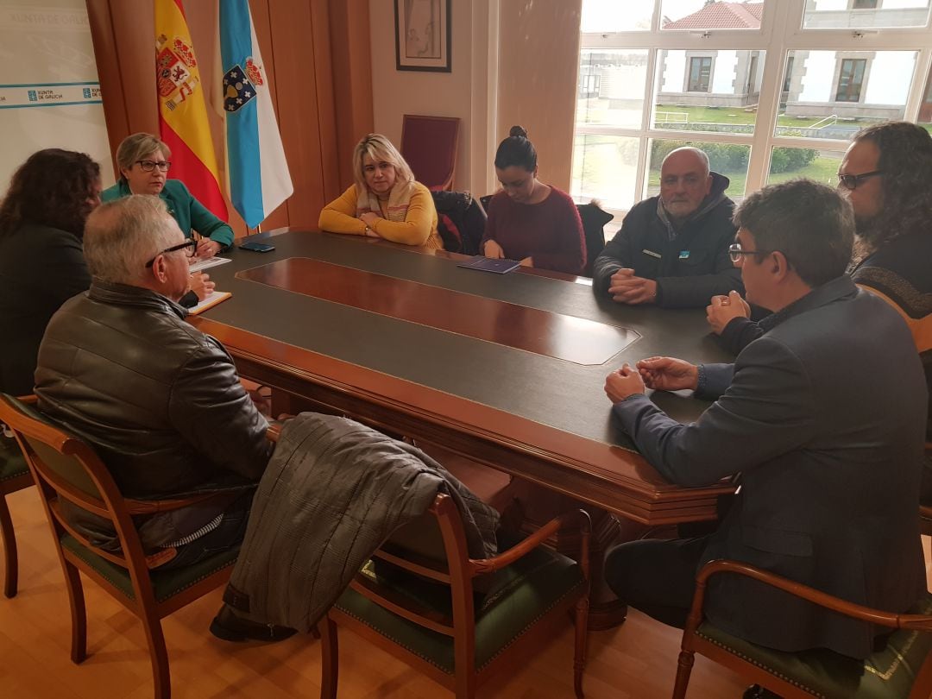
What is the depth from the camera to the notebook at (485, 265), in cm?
264.5
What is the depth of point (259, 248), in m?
2.908
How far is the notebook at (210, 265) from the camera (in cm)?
266.4
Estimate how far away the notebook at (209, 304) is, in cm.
224.6
